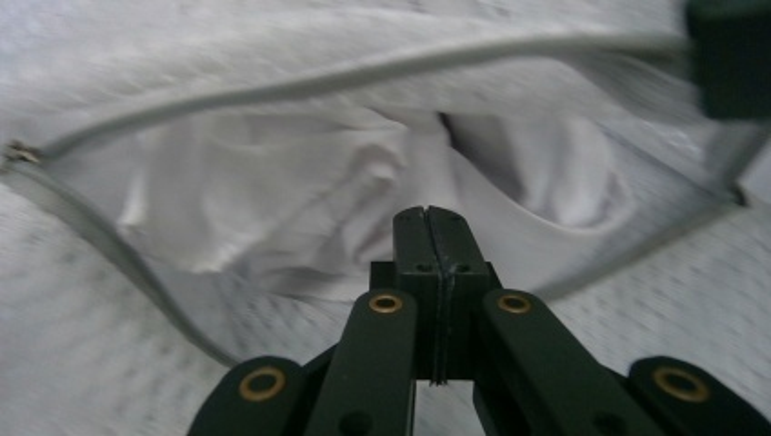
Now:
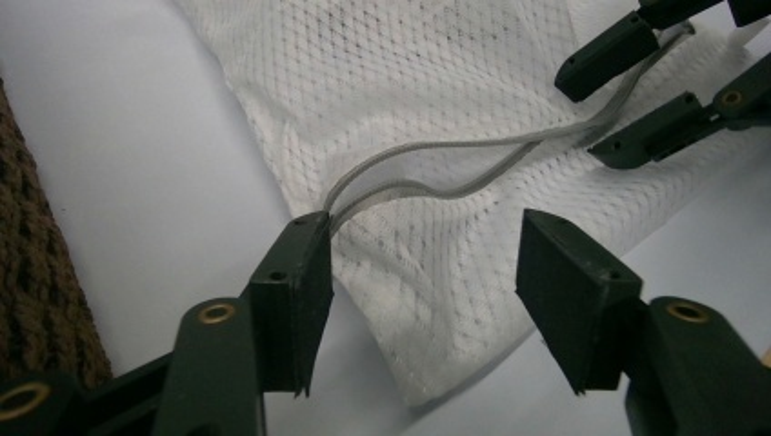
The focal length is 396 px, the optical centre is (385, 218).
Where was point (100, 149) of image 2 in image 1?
out of view
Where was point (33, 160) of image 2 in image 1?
out of view
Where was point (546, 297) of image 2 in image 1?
on the gripper
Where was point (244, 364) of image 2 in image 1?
on the gripper
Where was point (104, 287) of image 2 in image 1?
out of view
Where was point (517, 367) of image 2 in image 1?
out of view
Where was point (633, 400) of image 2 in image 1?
on the gripper
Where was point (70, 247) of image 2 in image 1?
out of view
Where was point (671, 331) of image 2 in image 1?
on the gripper
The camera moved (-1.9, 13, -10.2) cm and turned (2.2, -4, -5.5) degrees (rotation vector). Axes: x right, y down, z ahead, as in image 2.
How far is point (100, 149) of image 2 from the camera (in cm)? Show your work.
In image 1: out of view, so can't triangulate
Estimated depth ~ 18.6 cm
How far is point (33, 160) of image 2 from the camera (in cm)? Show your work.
In image 1: out of view, so can't triangulate
Estimated depth ~ 17.6 cm
